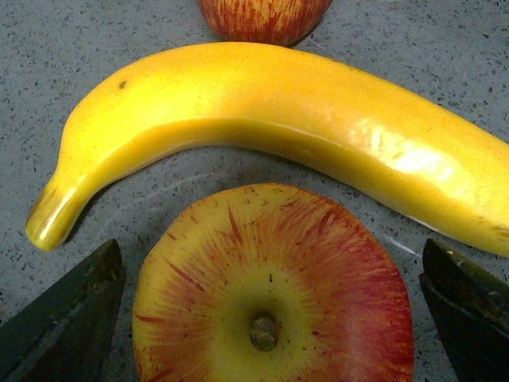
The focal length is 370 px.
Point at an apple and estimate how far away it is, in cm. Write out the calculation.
Position in the image: (266, 285)
Endpoints: (138, 282), (402, 282)
Size in the image = 402 - 138 = 264 px
Physical size ≈ 6.2 cm
Depth = focal length * physical size / size in the image = 370 * 6.2 / 264 = 8.7 cm
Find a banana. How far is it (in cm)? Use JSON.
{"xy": [302, 107], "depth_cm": 12.6}
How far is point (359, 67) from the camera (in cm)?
17.2
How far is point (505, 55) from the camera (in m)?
0.168
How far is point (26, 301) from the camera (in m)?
0.145
